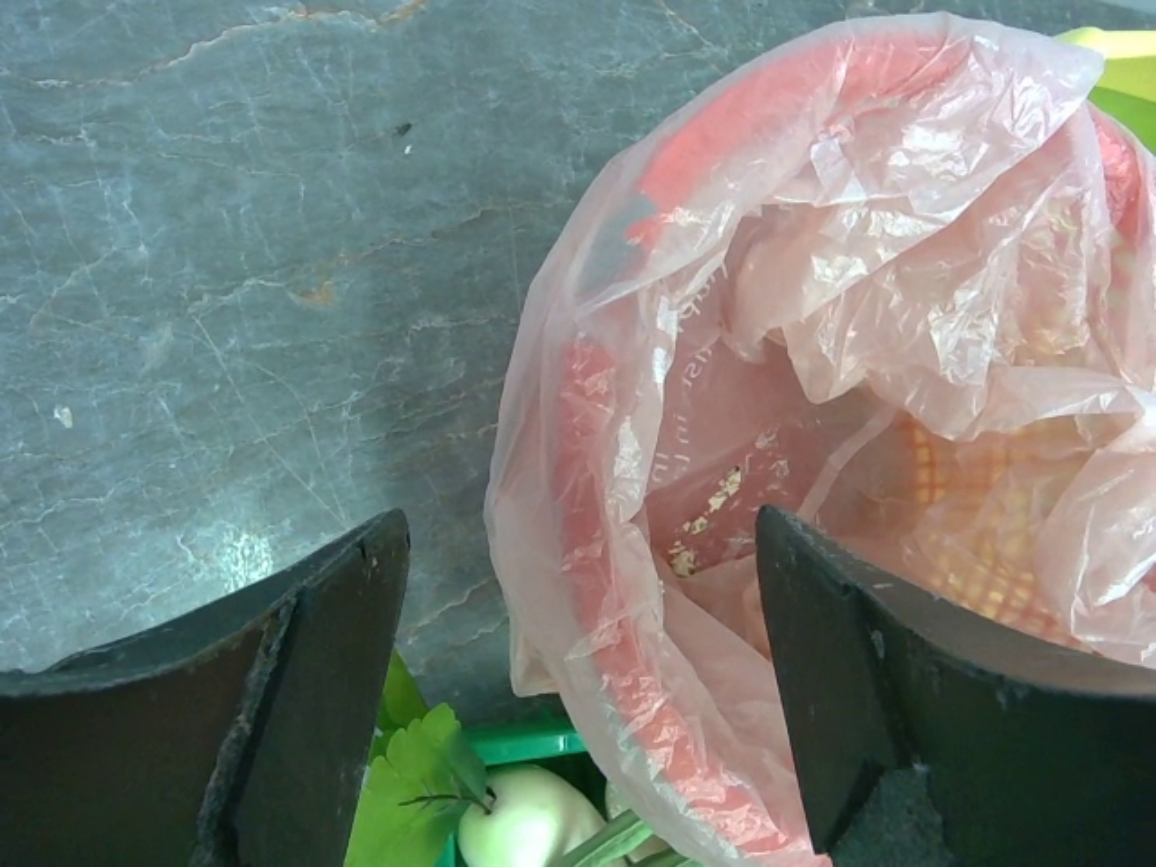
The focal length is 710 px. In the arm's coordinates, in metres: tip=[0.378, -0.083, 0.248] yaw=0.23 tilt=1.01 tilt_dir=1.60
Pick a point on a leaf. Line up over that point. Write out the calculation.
Leaf: pixel (427, 763)
Spot straight below the gripper: (561, 527)
Offset right in the image ≈ -0.019 m
Offset up in the image ≈ -0.090 m
Image right, in the arm's axes = (cos(yaw), sin(yaw)) = (cos(0.23), sin(0.23)) = (0.974, 0.228)
Image up, in the arm's axes = (-sin(yaw), cos(yaw)) = (-0.228, 0.974)
Move = offset right * image right + offset up * image up = -0.019 * (0.974, 0.228) + (-0.090) * (-0.228, 0.974) = (0.002, -0.092) m
Target = tip + move = (0.378, -0.083) + (0.002, -0.092) = (0.380, -0.175) m
Distance to move = sqrt(0.002^2 + (-0.092)^2) = 0.092 m
Lined up before the move (within 0.02 m)? 0.092 >= 0.02, so no
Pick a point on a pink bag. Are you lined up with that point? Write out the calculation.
Pink bag: pixel (853, 298)
Spot straight below the gripper: (561, 527)
Offset right in the image ≈ 0.118 m
Offset up in the image ≈ 0.077 m
Image right, in the arm's axes = (cos(yaw), sin(yaw)) = (cos(0.23), sin(0.23)) = (0.974, 0.228)
Image up, in the arm's axes = (-sin(yaw), cos(yaw)) = (-0.228, 0.974)
Move = offset right * image right + offset up * image up = 0.118 * (0.974, 0.228) + 0.077 * (-0.228, 0.974) = (0.097, 0.102) m
Target = tip + move = (0.378, -0.083) + (0.097, 0.102) = (0.475, 0.019) m
Distance to move = sqrt(0.097^2 + 0.102^2) = 0.141 m
Lined up (within 0.02 m)? 0.141 >= 0.02, so no
